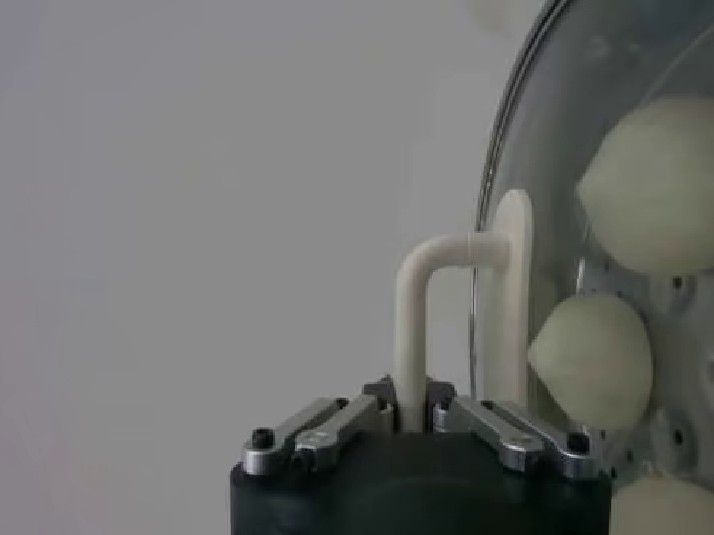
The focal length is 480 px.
what is distance of point (349, 253) to the camera
=> 50 cm
what is distance of point (191, 166) to the camera
=> 50 cm
i need the depth for point (67, 144)
=> 50 cm
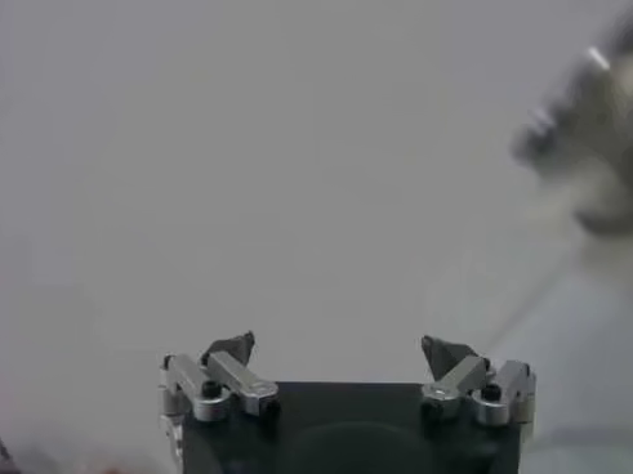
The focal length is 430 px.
what is distance of point (306, 314) to the camera
=> 64 cm
what is distance of point (110, 290) to the camera
=> 65 cm
i need the depth for point (85, 365)
=> 67 cm
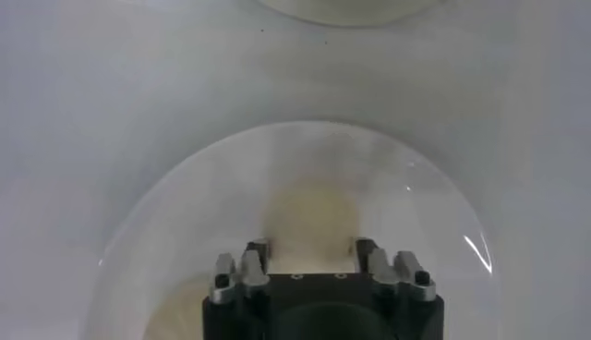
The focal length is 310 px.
what is distance of point (504, 261) to the camera
=> 27 cm
what is distance of point (189, 127) to the camera
=> 23 cm
i need the depth for point (419, 95)
=> 25 cm
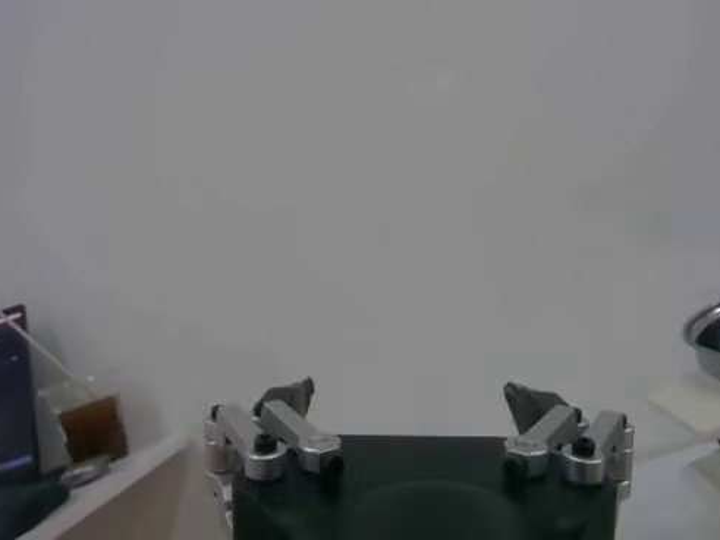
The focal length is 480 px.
what is distance of point (342, 41) to the camera
=> 64 cm
what is distance of point (148, 457) to the camera
=> 66 cm
i need the depth for point (104, 399)
=> 67 cm
